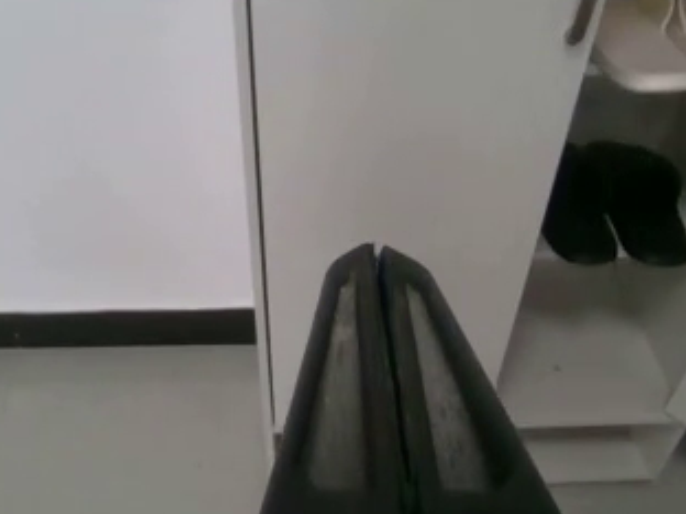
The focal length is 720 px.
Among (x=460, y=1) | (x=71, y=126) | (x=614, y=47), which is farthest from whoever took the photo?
(x=71, y=126)

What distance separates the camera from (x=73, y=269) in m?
1.028

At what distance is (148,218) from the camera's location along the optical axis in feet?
3.211

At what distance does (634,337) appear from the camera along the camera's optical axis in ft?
3.265

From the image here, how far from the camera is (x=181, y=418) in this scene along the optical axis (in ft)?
3.385

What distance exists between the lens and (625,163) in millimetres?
878

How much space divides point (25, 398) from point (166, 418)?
0.215 metres

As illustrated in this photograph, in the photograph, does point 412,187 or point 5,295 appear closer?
point 412,187

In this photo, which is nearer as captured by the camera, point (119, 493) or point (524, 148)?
point (524, 148)

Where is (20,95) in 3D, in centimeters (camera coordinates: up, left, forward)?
(19.1, 38.1, 84.9)

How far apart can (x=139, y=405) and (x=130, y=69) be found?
48.5cm

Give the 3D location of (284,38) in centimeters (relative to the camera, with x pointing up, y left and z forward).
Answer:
(15.3, 4.2, 51.6)

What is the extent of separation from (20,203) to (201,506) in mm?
468

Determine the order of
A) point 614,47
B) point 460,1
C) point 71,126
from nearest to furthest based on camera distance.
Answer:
point 460,1
point 614,47
point 71,126

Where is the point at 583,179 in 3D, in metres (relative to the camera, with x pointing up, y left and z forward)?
(0.091, -0.281, 0.864)

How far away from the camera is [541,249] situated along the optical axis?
0.792m

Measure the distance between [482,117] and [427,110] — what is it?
0.147ft

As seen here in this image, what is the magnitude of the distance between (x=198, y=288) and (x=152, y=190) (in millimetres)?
183

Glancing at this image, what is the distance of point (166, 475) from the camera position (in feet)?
3.154

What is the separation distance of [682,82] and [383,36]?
0.248 metres

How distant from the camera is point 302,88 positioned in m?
0.543

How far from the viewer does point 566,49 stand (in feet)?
1.786

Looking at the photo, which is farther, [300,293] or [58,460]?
[58,460]
